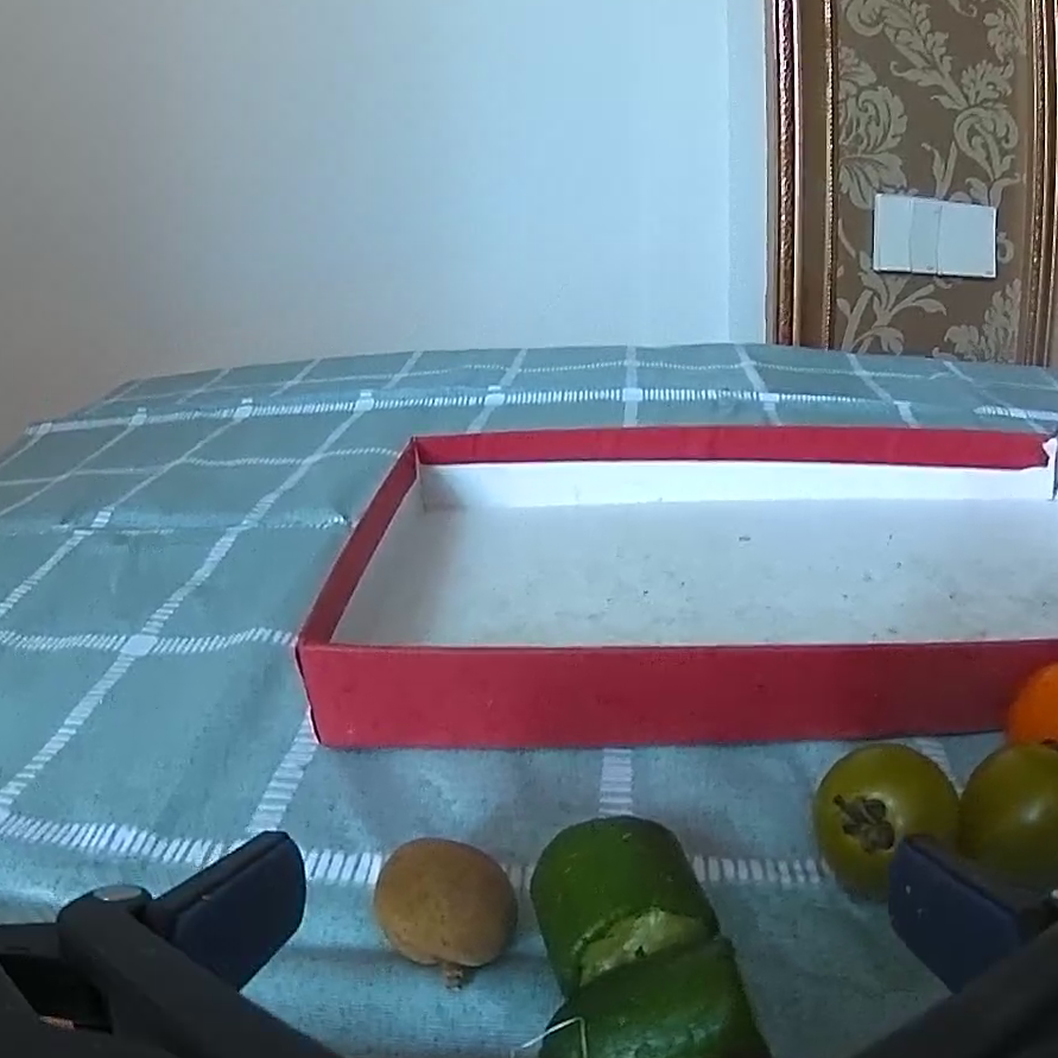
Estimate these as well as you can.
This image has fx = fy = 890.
Q: After the wrist spins the camera half a turn around its viewing axis, where would the brown round fruit near column 444, row 900 be relative to the split green fruit near column 639, row 970: left or right?
[A] right [B] left
A: A
Q: To crop the brown round fruit near column 444, row 900 out of this picture while leaving the split green fruit near column 639, row 970 in, which edge, right or left, should the crop come from?
[A] right [B] left
A: B
